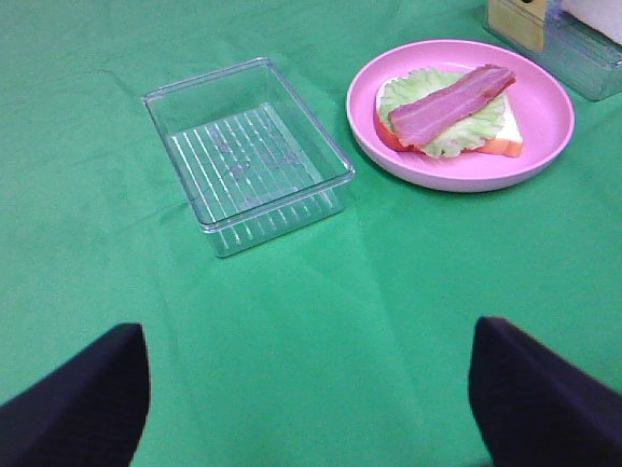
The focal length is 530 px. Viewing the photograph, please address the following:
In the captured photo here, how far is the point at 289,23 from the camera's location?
26.30 inches

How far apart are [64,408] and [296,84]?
0.540 meters

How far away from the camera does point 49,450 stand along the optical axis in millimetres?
78

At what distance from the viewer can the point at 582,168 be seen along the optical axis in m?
0.492

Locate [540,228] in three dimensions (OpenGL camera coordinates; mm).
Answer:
(193, 5, -451)

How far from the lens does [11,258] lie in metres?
0.451

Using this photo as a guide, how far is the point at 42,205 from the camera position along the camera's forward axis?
1.600ft

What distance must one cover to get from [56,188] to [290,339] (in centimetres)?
27.6

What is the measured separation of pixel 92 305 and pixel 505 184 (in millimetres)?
356

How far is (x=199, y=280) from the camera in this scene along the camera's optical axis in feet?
1.410

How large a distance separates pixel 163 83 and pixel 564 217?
0.436 m

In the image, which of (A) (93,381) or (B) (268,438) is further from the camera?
(B) (268,438)

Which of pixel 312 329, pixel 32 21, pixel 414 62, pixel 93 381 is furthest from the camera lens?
pixel 32 21

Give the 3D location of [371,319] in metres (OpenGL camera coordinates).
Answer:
(0.045, -0.065, -0.403)

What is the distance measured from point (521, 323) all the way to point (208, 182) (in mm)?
293

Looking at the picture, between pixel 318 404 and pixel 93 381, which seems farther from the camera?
pixel 318 404

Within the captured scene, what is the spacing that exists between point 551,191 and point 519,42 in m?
0.220

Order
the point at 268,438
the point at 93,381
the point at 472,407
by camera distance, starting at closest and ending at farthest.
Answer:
the point at 93,381 < the point at 472,407 < the point at 268,438

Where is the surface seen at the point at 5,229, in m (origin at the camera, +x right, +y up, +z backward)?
(-0.269, 0.004, -0.471)

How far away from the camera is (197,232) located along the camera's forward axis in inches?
18.16

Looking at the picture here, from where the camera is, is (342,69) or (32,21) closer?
(342,69)

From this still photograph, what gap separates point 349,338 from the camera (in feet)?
1.292

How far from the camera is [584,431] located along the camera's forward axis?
78 millimetres
